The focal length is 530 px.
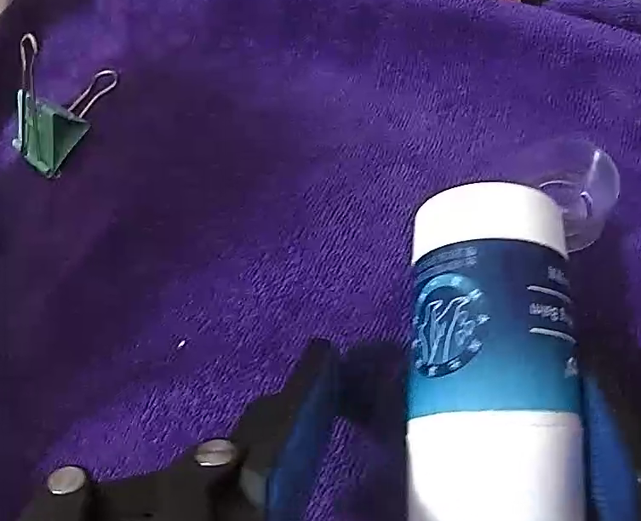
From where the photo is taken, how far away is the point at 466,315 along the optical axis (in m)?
0.095

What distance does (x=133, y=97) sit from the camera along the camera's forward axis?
0.199 meters

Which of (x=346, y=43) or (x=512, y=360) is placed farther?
(x=346, y=43)

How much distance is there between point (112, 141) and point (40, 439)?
0.365ft

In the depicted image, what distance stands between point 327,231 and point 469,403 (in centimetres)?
7.2

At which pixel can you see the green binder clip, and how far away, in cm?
(52, 139), 18.5 cm

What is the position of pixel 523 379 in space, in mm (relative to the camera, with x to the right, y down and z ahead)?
(35, 22, 86)

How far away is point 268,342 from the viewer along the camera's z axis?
139mm

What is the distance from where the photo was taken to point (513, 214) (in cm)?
10.0

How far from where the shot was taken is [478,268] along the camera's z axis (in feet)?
0.321

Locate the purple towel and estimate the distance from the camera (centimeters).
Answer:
[290,186], 15.8 centimeters

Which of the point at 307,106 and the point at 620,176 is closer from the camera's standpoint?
the point at 620,176

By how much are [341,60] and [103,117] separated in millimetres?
104

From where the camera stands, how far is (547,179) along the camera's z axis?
132mm

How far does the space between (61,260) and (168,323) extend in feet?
0.186

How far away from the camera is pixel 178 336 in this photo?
0.484 feet

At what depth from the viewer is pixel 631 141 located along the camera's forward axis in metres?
0.122

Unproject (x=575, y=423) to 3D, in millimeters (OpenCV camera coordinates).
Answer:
(44, 31, 83)

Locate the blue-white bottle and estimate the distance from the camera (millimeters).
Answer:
(495,373), 88 millimeters

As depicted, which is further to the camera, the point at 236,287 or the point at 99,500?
the point at 236,287
